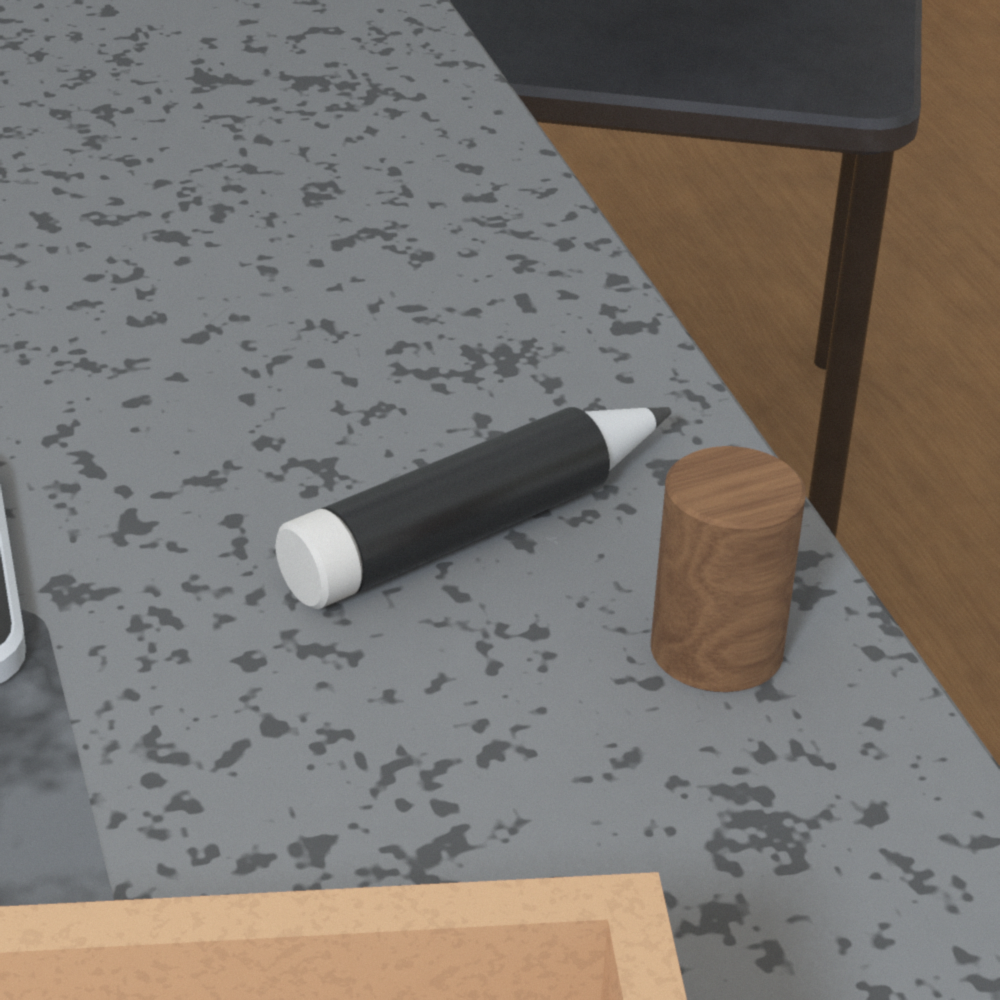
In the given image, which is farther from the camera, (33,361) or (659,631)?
(33,361)

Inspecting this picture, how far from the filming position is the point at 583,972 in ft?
0.93

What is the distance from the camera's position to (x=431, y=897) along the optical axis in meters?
0.28

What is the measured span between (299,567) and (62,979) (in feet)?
0.57

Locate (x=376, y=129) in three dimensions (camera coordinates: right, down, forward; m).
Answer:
(-0.034, -0.102, 0.616)

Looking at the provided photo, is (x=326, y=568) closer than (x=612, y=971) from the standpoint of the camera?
No

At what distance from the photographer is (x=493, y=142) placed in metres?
0.61

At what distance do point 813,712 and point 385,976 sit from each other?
0.16 meters

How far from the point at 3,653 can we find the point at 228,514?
0.220 feet

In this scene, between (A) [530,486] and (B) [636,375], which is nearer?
(A) [530,486]

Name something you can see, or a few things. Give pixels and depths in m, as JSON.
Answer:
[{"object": "cylinder", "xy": [726, 567], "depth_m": 0.410}]

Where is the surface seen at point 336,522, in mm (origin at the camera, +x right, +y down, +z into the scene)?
(-32, 4, 439)

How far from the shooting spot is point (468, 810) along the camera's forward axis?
40.1cm

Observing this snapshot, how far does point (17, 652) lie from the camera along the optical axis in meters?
0.42

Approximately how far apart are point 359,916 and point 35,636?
0.18 m

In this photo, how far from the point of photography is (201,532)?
0.47 m

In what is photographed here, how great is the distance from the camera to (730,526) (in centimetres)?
40.5

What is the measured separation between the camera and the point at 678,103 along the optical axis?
5.509 feet
